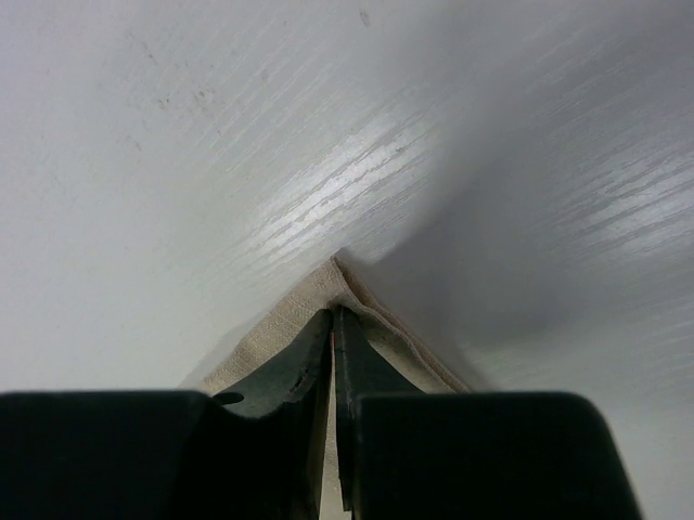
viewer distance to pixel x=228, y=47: 126 mm
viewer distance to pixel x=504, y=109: 109 mm
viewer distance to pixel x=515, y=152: 112 mm
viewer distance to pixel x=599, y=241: 114 mm
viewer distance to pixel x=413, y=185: 124 mm
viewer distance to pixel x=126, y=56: 138 mm
